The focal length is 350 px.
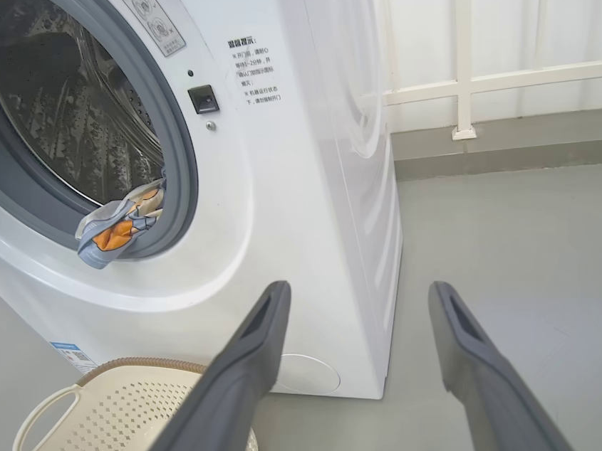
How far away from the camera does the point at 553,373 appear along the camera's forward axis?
44.1 centimetres

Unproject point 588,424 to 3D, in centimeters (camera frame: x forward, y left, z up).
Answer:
(37.7, -35.8, -25.0)

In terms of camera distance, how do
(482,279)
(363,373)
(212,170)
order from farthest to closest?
(482,279) → (363,373) → (212,170)

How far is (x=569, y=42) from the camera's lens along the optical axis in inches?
32.44

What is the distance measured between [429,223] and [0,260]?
2.556ft

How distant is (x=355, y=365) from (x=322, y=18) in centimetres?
39.1

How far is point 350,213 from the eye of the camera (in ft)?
1.180

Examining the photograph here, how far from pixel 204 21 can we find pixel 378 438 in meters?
0.508

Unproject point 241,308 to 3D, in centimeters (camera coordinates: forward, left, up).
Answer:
(43.6, 7.2, -10.2)

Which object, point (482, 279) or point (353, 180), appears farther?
point (482, 279)

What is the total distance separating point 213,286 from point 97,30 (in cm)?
27.2

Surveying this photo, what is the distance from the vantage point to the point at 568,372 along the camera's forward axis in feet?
1.428

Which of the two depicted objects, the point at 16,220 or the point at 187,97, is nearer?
the point at 187,97

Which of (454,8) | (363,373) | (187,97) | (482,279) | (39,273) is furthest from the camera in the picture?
(454,8)

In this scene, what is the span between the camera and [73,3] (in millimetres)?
292

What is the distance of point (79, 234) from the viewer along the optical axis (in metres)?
0.460

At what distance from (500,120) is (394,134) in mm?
331

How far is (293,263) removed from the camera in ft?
1.195

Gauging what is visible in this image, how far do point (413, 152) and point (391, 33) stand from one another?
1.057 feet

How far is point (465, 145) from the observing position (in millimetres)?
947

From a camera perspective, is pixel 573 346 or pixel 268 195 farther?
pixel 573 346

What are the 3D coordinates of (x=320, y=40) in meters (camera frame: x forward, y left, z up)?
(0.295, -0.016, 0.155)

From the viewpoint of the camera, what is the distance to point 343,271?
0.353 meters
